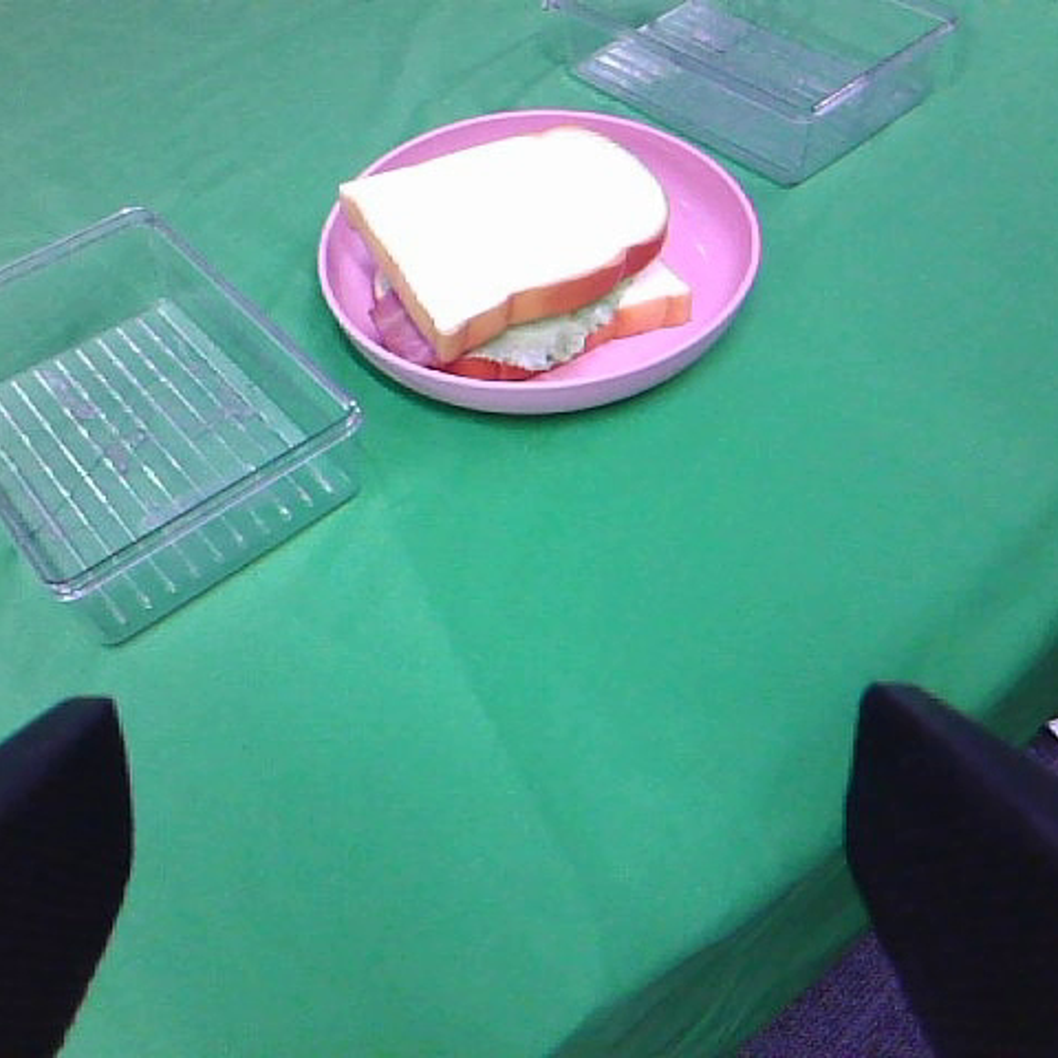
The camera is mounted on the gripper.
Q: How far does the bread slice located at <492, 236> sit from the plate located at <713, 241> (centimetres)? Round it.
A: 12 cm
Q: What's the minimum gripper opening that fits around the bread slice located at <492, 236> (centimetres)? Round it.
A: 13 cm
